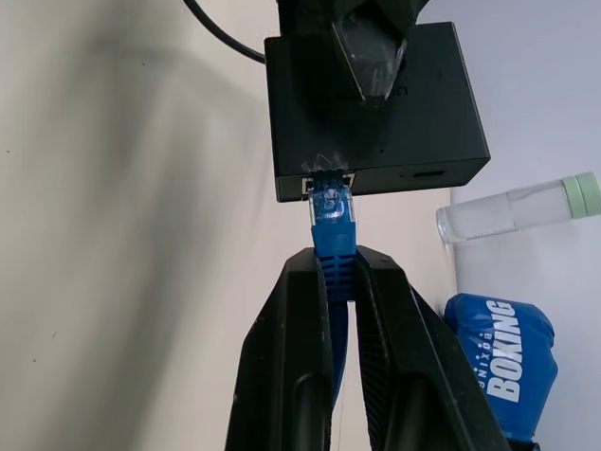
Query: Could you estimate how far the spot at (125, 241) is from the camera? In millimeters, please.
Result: 151 millimeters
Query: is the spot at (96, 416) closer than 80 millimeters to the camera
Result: no
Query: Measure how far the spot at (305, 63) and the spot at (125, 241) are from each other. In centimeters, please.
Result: 10 centimeters
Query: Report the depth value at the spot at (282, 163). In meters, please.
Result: 0.09 meters
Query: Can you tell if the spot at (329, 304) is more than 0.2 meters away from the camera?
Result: no
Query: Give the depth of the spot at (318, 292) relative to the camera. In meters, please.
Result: 0.07 meters
